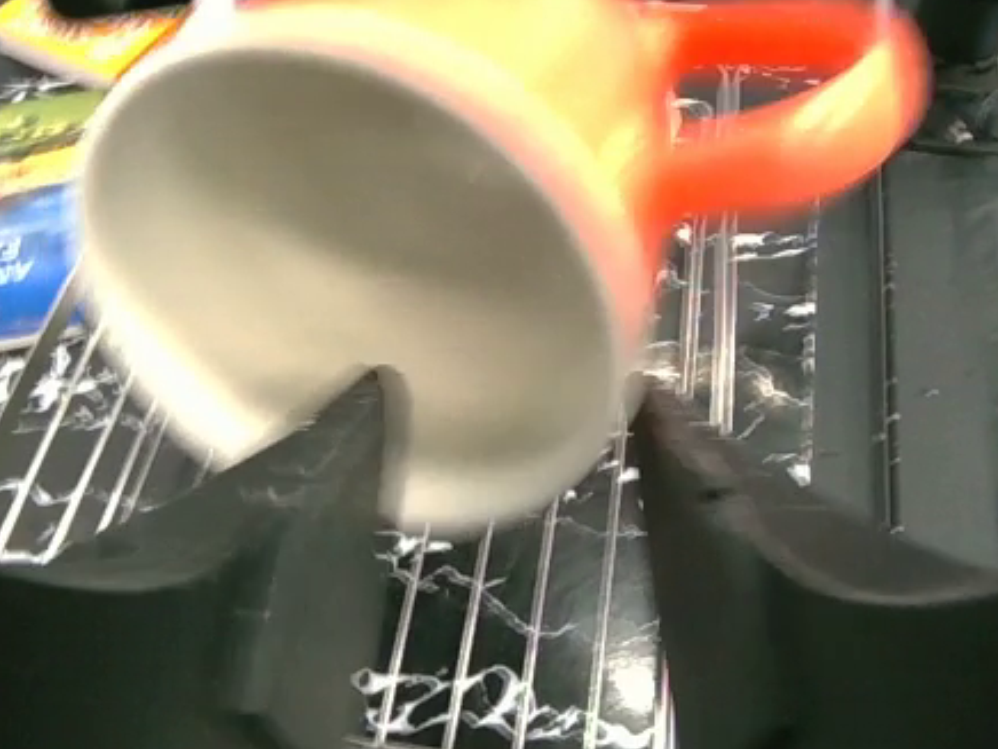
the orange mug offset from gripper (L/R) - 37 mm to the left
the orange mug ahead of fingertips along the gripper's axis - 17 mm
